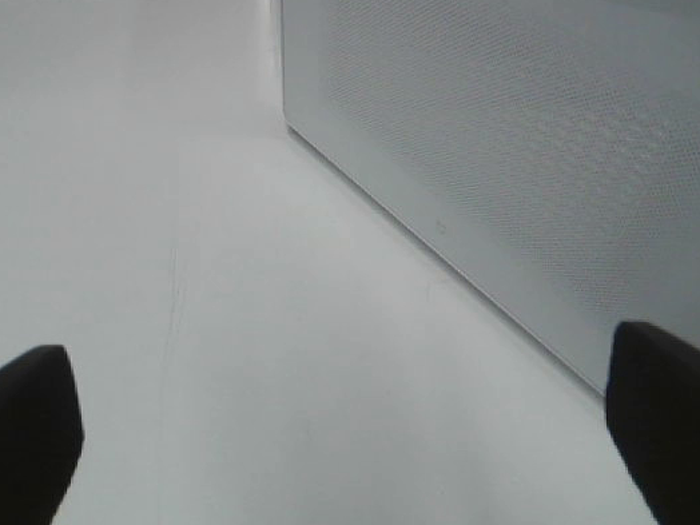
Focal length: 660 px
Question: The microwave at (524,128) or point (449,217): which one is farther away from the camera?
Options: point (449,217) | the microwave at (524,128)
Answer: point (449,217)

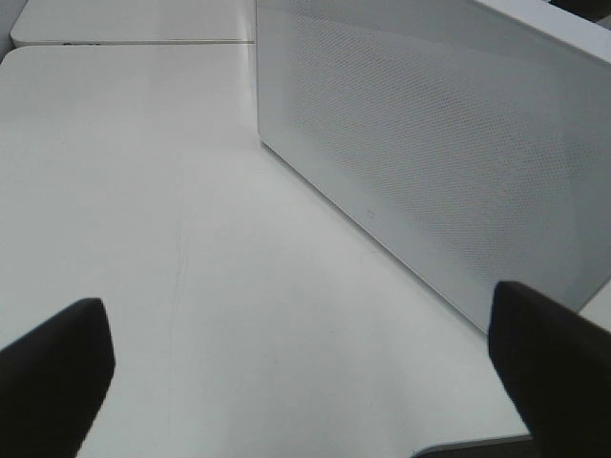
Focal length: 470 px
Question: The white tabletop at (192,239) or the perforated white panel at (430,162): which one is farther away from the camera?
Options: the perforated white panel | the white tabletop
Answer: the white tabletop

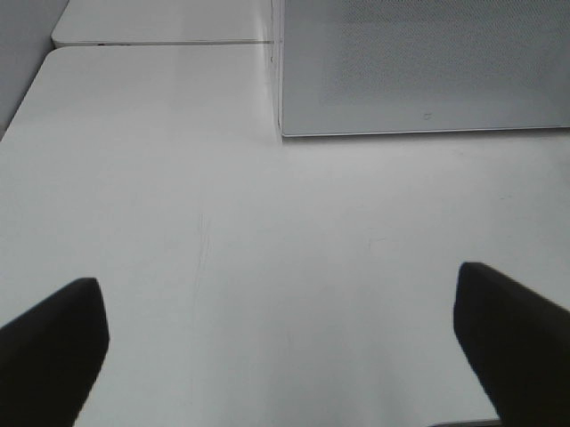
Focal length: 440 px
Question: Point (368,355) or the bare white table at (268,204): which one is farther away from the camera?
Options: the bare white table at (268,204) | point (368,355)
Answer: the bare white table at (268,204)

